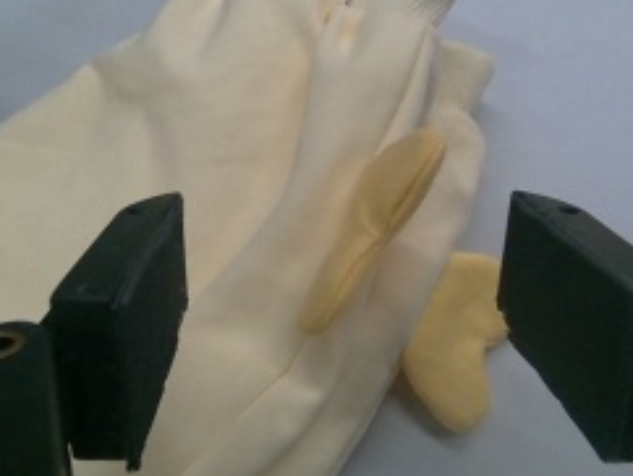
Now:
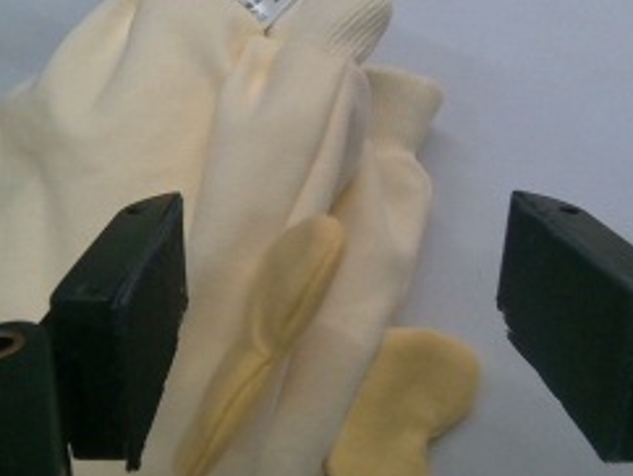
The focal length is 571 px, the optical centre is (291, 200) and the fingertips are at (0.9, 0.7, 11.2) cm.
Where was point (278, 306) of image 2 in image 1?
[388, 196]
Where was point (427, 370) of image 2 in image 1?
[485, 289]
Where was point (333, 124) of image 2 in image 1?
[417, 71]
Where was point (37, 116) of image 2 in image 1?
[145, 64]
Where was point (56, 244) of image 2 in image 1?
[163, 172]
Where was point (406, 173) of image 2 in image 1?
[465, 129]
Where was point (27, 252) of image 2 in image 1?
[134, 180]
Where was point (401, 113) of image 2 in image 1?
[459, 81]
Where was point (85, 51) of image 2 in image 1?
[185, 12]
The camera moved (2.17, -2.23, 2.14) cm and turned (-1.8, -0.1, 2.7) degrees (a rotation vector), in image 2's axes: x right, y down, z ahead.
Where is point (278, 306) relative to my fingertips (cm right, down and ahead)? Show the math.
Match in image 1: (388, 196)
Lens distortion: small
Without the rotation = (388, 196) rotated by (1.8, 0.1, -2.7) degrees = (388, 173)
Disparity in y = 173 - 306 = -133 px
Pixels from centre = 173 - 200 = -27 px
Depth = (focal length · move down - pixels from centre · move ahead) / disparity = (571 · (-2.23) - (-27) · 2.14) / (-133) = (-1273.33 - (-57.78)) / (-133) = -1215.55 / (-133) = 9.1 cm
Right of the camera = (x - centre x) · depth / focal length = (278 - 291) · 9.1 / 571 = -0.2 cm
Down from the camera = (y - centre y) · depth / focal length = (306 - 200) · 9.1 / 571 = 1.7 cm
From the fingertips = (right, down, depth) - fingertips = (-0.2, 1.7, 9.1) - (0.9, 0.7, 11.2) = (-1.1, 1.0, -2.1) cm
Between the fingers? yes
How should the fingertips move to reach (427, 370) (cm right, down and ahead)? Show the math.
Match in image 1: (485, 289)
Lens distortion: small
Without the rotation = (485, 289) rotated by (1.8, 0.1, -2.7) degrees = (489, 262)
Disparity in y = 262 - 370 = -108 px
Pixels from centre = 262 - 200 = 62 px
Depth = (focal length · move down - pixels from centre · move ahead) / disparity = (571 · (-2.23) - 62 · 2.14) / (-108) = (-1273.33 - 132.68) / (-108) = -1406.01 / (-108) = 13.0 cm
Right of the camera = (x - centre x) · depth / focal length = (427 - 291) · 13.0 / 571 = 3.1 cm
Down from the camera = (y - centre y) · depth / focal length = (370 - 200) · 13.0 / 571 = 3.9 cm
From the fingertips = (right, down, depth) - fingertips = (3.1, 3.9, 13.0) - (0.9, 0.7, 11.2) = (2.2, 3.2, 1.8) cm
Between the fingers? no
